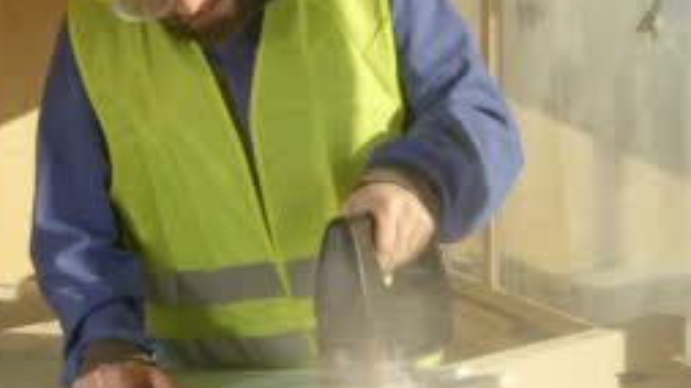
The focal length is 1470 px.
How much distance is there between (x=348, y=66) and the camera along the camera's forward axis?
2.31 metres

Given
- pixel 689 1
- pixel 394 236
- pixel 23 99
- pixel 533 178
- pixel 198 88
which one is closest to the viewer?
pixel 394 236

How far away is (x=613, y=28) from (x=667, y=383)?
2401 mm

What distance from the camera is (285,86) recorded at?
7.59 feet

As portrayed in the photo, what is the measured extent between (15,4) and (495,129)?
28.4ft

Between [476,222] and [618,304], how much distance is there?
2.63m

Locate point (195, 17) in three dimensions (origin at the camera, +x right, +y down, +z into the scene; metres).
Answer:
(-0.24, -0.28, 2.29)

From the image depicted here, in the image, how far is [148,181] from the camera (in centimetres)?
242

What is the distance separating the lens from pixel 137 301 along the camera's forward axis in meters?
2.40

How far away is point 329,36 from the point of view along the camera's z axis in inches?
90.8

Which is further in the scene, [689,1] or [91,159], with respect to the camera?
[689,1]

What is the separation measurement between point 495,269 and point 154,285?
11.6ft

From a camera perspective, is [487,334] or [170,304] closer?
[170,304]

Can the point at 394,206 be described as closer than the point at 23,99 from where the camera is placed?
Yes

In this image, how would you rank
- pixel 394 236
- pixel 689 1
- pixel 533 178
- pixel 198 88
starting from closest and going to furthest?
pixel 394 236
pixel 198 88
pixel 689 1
pixel 533 178

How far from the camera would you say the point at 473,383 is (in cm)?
194

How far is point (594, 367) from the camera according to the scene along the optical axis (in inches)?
87.3

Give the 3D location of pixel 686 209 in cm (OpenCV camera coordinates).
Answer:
(91, 4, 406)

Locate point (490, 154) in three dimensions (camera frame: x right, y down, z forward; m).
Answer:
(0.20, -0.06, 2.11)

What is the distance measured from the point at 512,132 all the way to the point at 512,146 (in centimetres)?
3

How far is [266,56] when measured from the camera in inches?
90.8

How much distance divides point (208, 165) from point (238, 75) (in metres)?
0.16

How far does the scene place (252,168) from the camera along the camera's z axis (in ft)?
7.71
